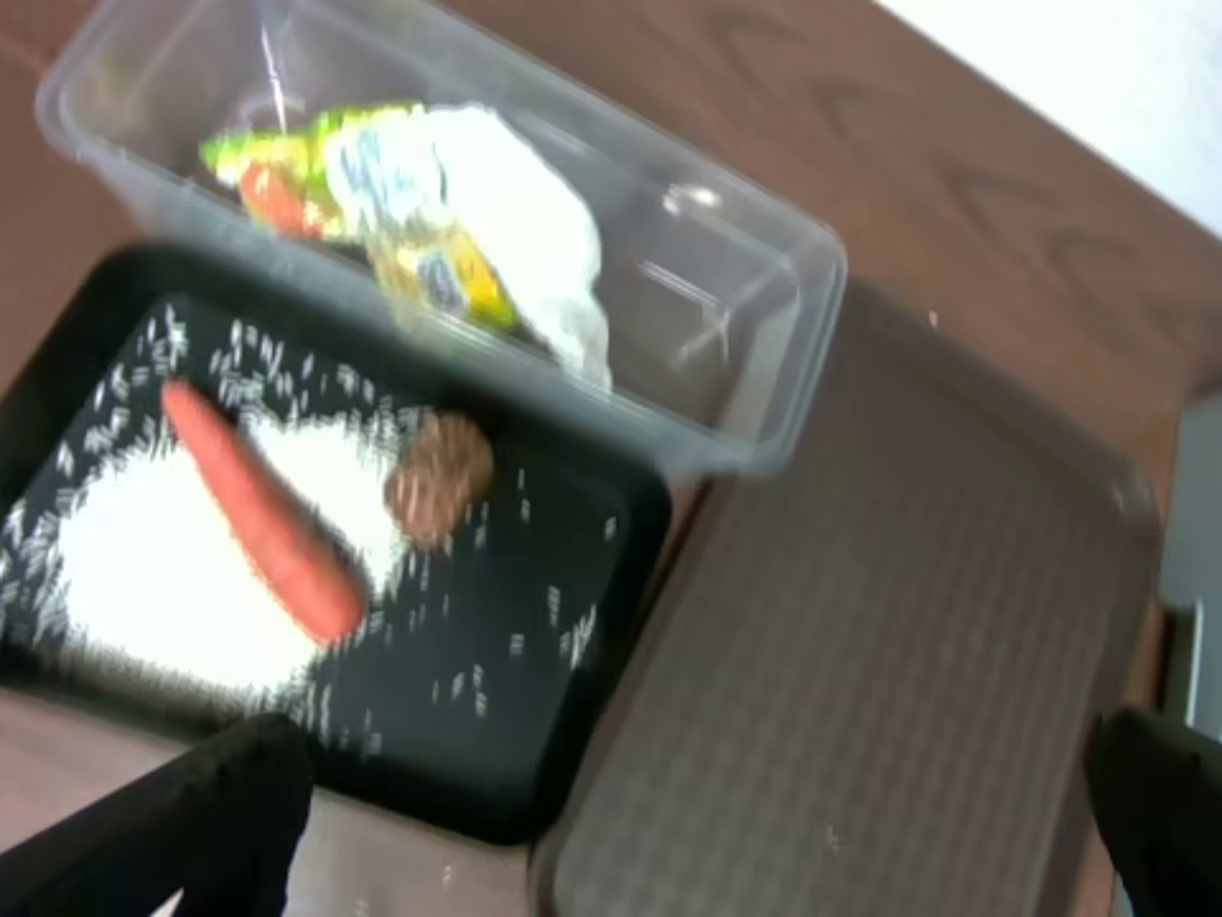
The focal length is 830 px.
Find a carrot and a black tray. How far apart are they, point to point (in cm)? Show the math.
Carrot: at (301, 571), depth ≈ 35.1 cm
Black tray: at (459, 767), depth ≈ 38.4 cm
Offset across the image ≈ 11.2 cm
Depth offset = 38.4 - 35.1 = 3.3 cm
Straight-line distance = √(offset across the image² + depth offset²) = √(11.2² + 3.3²) = 11.7 cm
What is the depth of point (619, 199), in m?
0.431
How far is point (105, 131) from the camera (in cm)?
32.4
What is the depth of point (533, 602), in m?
0.413
